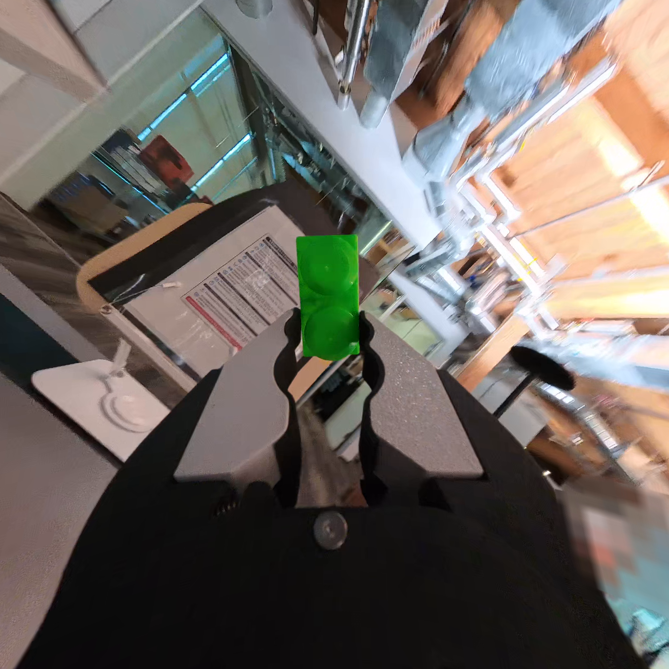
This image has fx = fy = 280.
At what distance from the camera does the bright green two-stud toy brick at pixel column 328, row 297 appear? Depth: 0.136 m.
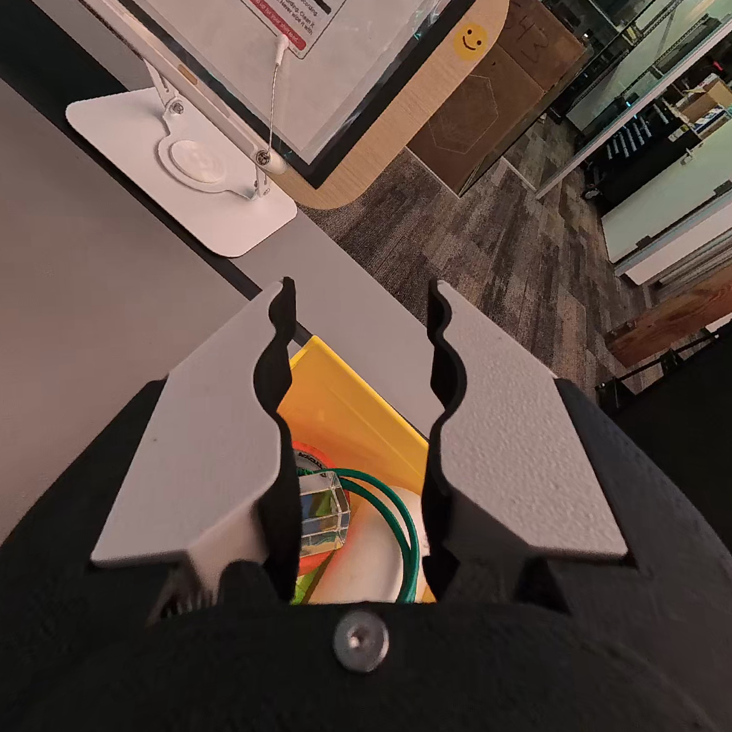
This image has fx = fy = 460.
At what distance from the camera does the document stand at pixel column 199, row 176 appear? Depth: 0.491 m.
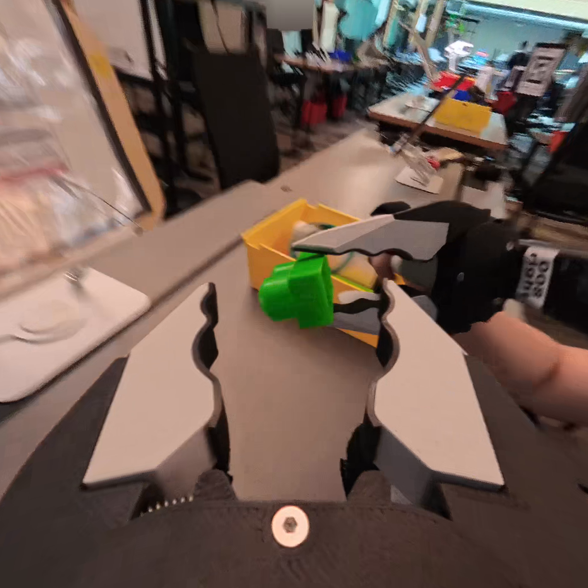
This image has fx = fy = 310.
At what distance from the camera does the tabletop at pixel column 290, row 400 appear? Depth: 0.402 m.
